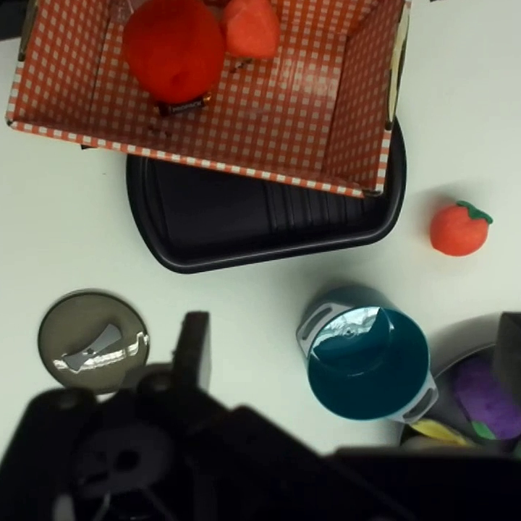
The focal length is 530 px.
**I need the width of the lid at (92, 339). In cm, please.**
11.3 centimetres

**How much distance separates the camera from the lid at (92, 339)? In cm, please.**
54.8 centimetres

